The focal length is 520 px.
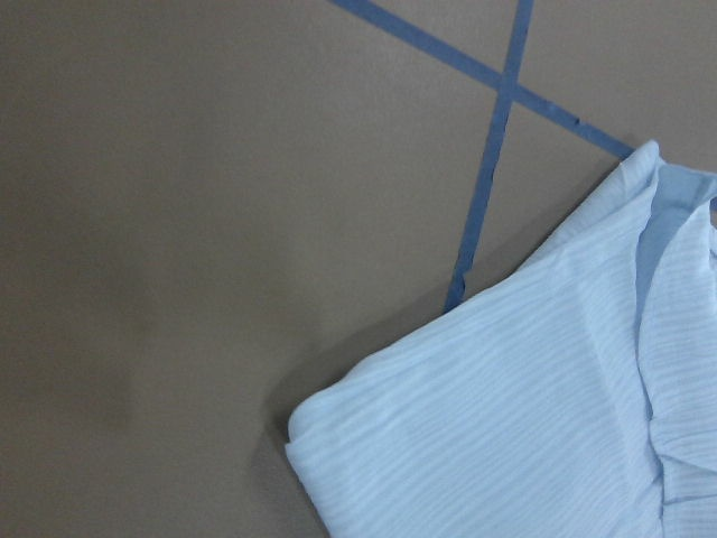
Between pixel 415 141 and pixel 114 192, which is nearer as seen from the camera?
pixel 114 192

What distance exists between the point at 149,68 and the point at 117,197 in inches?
1.97

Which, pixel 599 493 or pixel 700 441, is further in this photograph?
pixel 700 441

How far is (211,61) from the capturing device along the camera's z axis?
0.203 meters

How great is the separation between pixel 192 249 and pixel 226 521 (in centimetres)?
10.4

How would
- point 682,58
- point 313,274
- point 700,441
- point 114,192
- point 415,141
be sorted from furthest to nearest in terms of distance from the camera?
point 682,58 → point 700,441 → point 415,141 → point 313,274 → point 114,192

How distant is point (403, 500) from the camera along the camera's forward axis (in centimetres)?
21.9

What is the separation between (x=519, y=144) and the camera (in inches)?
10.47

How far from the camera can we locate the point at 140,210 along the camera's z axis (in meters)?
0.191

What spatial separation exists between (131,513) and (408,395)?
11.3 cm

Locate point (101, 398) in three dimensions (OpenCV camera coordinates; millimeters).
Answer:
(-91, 45, 184)

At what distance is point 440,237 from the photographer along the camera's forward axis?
244 mm

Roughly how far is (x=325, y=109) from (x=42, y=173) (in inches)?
4.33

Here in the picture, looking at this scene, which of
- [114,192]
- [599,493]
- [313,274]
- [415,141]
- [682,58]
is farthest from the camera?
[682,58]

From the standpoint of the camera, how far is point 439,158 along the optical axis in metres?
0.246

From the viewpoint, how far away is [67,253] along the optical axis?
7.12 inches

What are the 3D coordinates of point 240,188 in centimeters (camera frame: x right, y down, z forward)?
(-4.7, -3.3, 20.6)

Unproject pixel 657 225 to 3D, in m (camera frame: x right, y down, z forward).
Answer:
(0.169, -0.026, 0.296)

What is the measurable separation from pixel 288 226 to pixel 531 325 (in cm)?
12.8

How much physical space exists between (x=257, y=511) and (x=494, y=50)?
0.780 ft

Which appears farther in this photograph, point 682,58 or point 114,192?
point 682,58

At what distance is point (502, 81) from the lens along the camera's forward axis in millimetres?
262

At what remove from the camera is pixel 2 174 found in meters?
0.173
